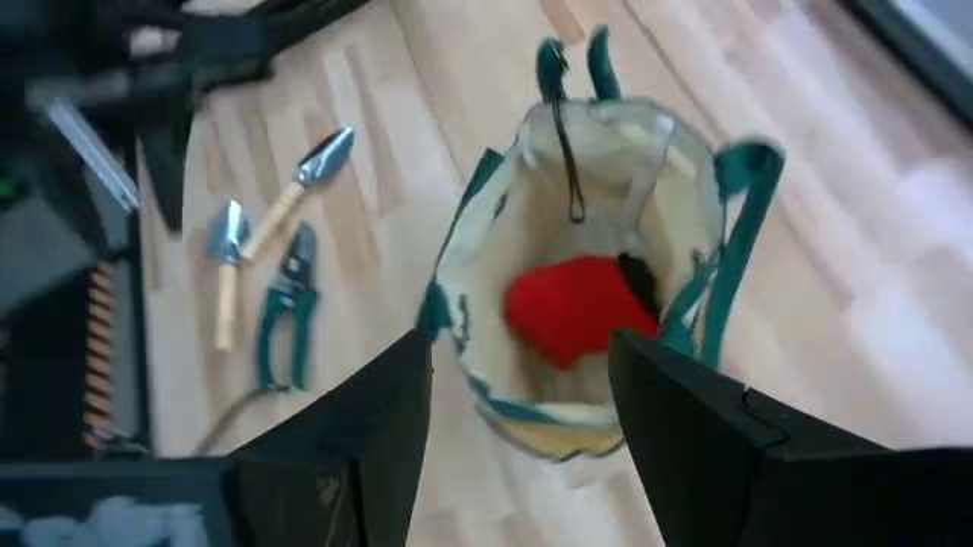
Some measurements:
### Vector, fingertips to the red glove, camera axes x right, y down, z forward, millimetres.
46, 2, 223

